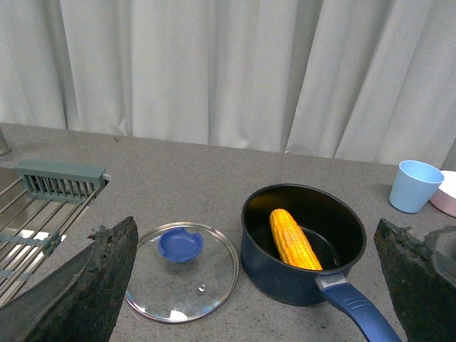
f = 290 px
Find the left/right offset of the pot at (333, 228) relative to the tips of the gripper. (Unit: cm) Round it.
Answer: right 16 centimetres
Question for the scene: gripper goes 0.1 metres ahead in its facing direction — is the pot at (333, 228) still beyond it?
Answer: yes
